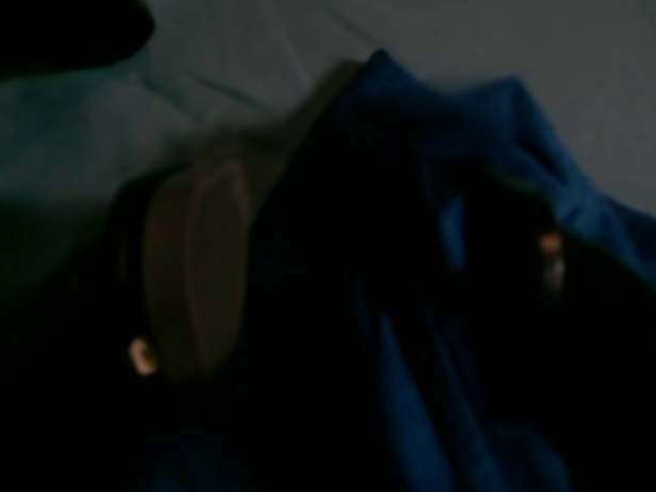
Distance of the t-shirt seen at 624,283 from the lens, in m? 0.074 metres.
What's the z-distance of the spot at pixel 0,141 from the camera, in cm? 23.0 centimetres.
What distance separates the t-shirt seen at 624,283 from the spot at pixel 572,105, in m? 0.136 metres.
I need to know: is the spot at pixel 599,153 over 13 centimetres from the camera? Yes.
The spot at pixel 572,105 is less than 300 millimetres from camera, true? Yes.
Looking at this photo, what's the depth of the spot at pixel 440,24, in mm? 205 millimetres.
